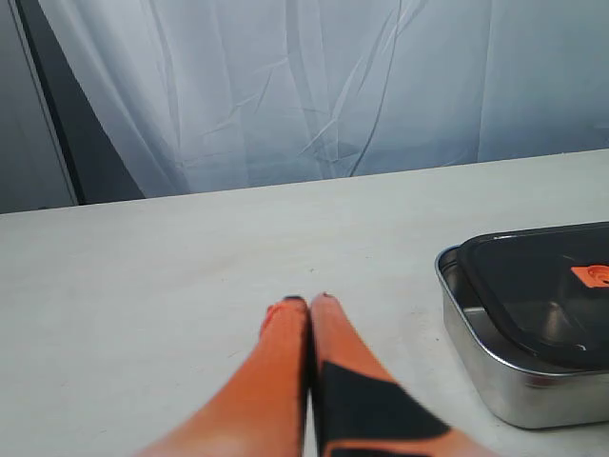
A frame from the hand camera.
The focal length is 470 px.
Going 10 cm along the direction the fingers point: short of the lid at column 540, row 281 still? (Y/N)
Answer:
Y
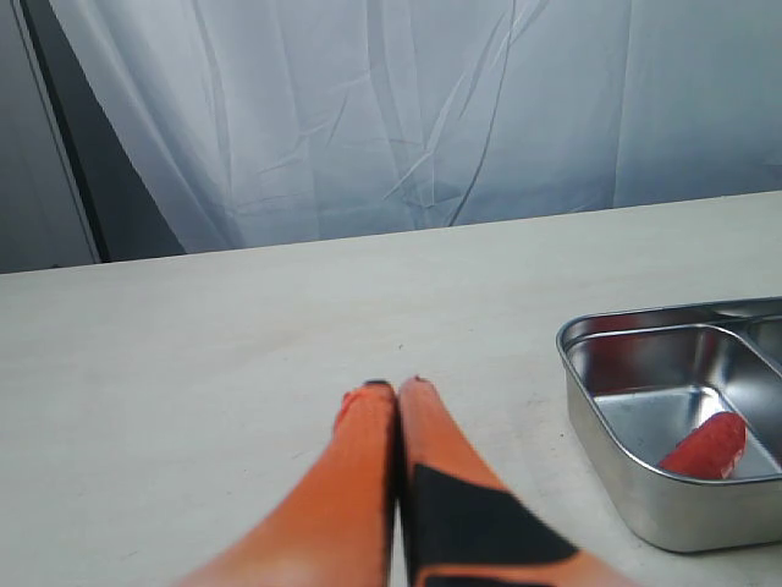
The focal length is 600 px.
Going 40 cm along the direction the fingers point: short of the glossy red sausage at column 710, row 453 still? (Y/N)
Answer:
N
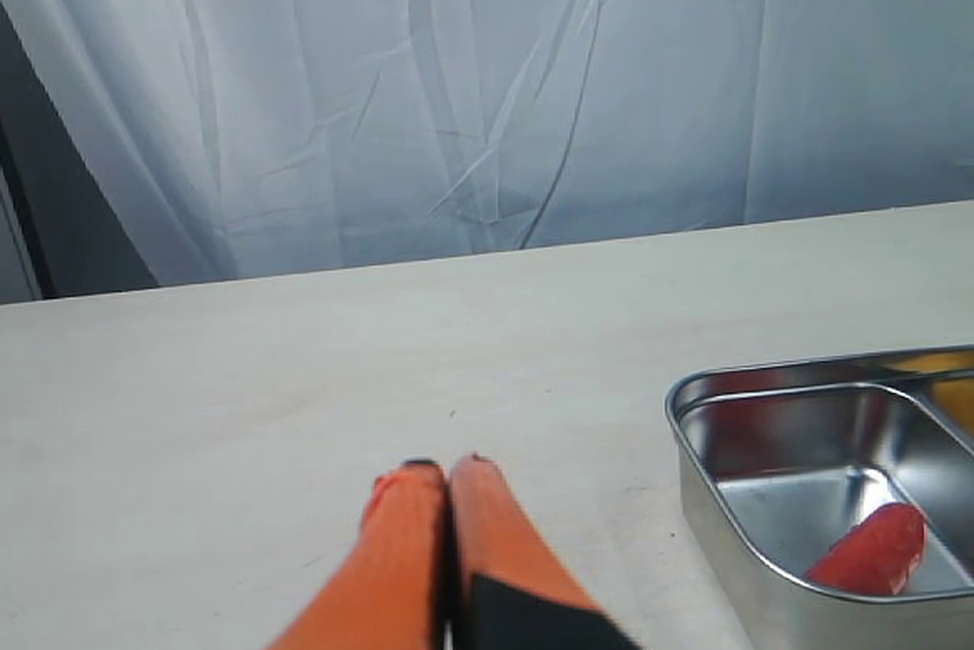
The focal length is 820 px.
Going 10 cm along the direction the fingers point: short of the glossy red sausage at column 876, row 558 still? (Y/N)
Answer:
Y
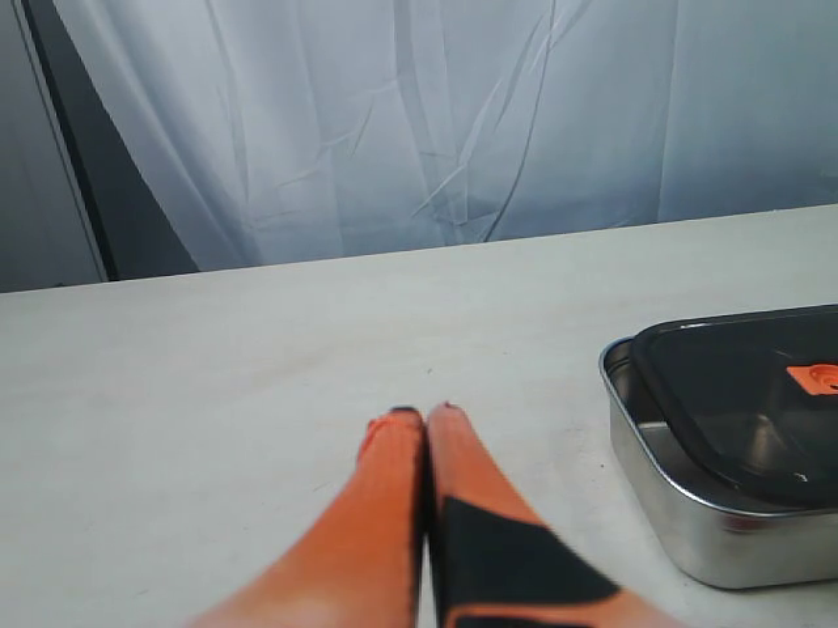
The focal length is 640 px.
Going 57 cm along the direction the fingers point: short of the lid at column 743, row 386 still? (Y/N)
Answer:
N
